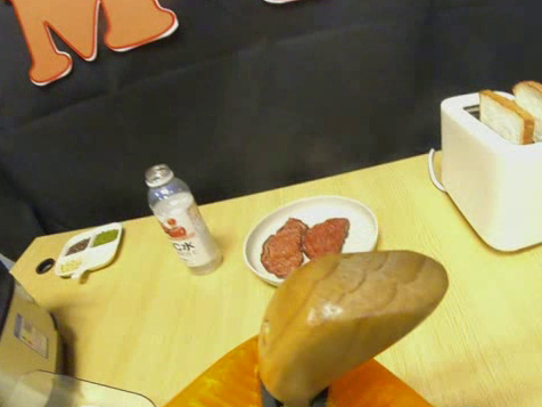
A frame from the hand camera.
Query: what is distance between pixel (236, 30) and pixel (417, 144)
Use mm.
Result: 426 mm
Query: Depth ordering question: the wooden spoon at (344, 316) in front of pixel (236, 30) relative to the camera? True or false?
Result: True
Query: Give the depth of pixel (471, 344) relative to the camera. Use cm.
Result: 30.5 cm
